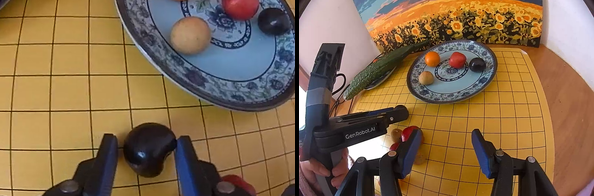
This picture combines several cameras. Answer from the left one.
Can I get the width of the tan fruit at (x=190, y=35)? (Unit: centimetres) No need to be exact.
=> 3 cm.
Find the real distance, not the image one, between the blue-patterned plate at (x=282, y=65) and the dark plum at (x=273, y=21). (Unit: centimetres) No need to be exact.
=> 4 cm.
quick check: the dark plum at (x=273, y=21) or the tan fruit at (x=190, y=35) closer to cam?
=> The tan fruit.
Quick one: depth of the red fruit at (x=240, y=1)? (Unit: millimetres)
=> 167 mm.
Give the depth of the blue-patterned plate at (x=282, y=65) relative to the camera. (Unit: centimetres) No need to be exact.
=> 18 cm.
